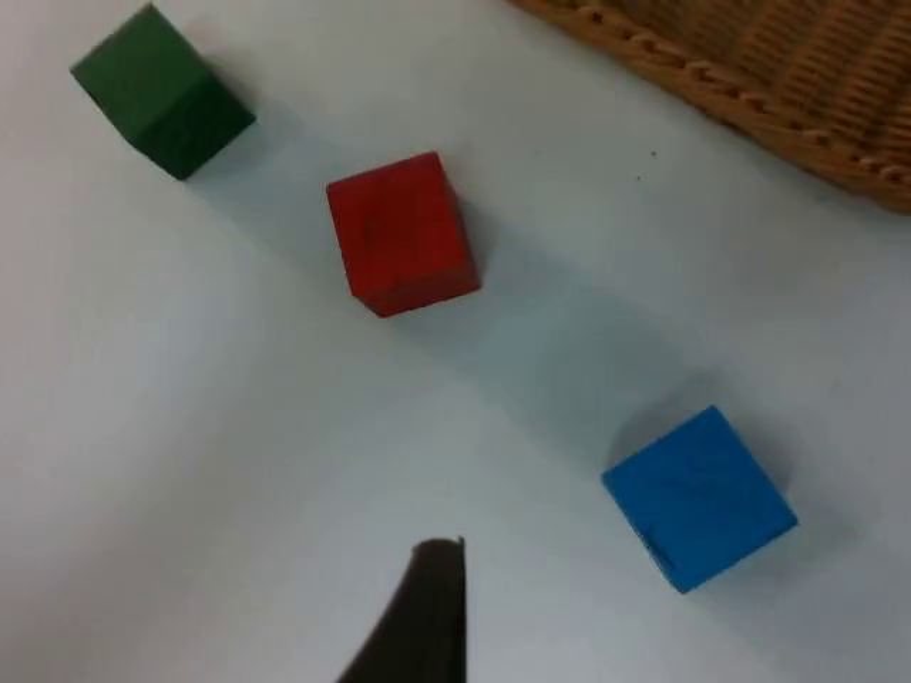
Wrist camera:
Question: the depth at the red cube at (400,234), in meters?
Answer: 0.343 m.

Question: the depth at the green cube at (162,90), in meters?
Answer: 0.372 m.

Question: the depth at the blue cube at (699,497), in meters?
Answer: 0.309 m.

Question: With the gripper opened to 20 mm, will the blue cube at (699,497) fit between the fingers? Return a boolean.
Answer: False

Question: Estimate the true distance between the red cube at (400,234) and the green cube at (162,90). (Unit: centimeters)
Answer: 12.5 cm.

